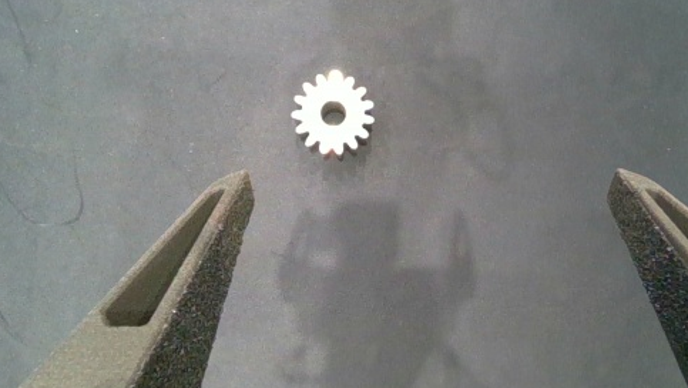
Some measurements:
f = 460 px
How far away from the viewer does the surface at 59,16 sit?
It's roughly 31.6 cm from the lens.
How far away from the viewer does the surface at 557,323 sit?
It's roughly 31.6 cm from the lens.
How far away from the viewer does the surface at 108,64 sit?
It's roughly 31.6 cm from the lens.
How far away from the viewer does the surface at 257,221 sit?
It's roughly 31.5 cm from the lens.
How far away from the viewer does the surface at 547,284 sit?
It's roughly 31.6 cm from the lens.
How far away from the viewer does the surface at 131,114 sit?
It's roughly 31.6 cm from the lens.
